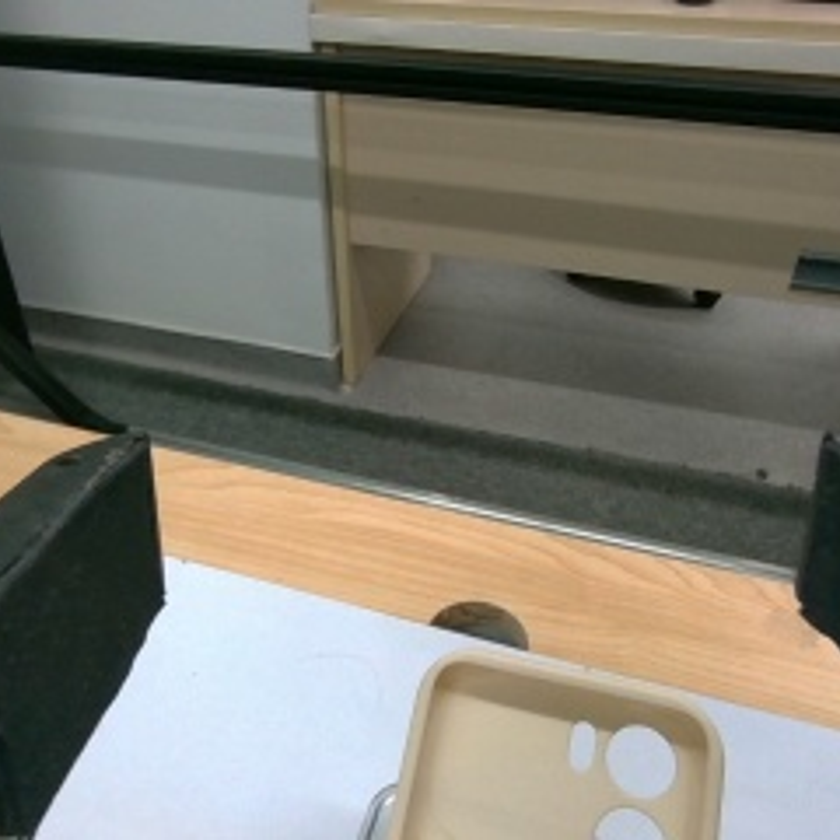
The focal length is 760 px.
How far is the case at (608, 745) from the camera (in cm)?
19.8
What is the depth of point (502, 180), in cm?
128.7
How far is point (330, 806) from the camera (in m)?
0.280
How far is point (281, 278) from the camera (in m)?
1.515
